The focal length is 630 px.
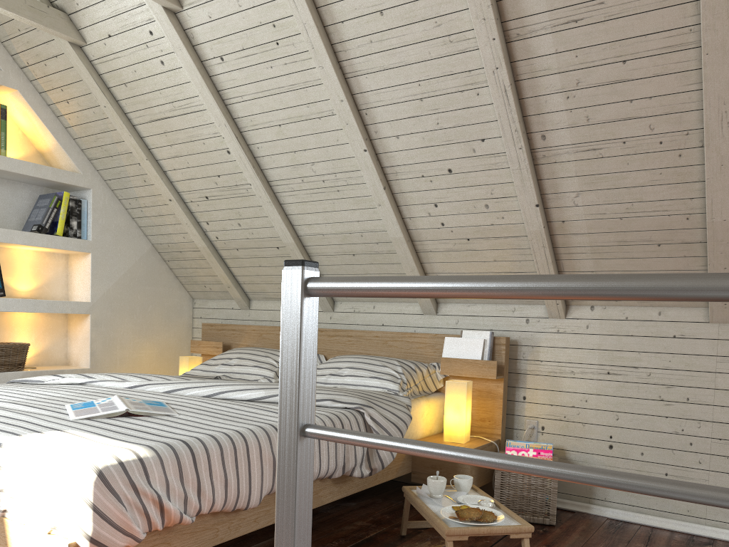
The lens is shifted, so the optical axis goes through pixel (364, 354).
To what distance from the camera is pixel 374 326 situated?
3142 millimetres

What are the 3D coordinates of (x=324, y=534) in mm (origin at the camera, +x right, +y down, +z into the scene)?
(-141, 630, 2196)

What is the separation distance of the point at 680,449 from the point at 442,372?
0.98 meters

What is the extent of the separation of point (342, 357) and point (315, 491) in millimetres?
957

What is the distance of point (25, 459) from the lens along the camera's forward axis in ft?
4.62

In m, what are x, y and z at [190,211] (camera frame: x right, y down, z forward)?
(-0.89, -0.74, 3.21)

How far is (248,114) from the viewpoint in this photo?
2.55 m

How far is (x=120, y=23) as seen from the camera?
2.48 metres

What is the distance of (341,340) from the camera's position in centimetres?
313

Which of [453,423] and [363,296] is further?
[453,423]

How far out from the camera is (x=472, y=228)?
8.26ft

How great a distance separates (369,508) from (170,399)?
93cm

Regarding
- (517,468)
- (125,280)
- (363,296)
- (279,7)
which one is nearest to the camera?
(517,468)

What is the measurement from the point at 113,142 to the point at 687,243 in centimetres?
259

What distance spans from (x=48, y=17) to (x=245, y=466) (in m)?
2.07

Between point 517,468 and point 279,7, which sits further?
point 279,7

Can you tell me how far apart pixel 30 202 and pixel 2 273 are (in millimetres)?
400

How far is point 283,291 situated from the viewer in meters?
0.74

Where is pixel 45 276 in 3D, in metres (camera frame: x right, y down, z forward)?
(-1.68, -0.41, 3.30)

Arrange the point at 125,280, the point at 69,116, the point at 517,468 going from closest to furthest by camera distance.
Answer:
the point at 517,468 < the point at 69,116 < the point at 125,280

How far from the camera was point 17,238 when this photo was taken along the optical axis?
9.74ft

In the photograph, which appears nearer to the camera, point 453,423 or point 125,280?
point 453,423

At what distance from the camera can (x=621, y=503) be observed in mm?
2522
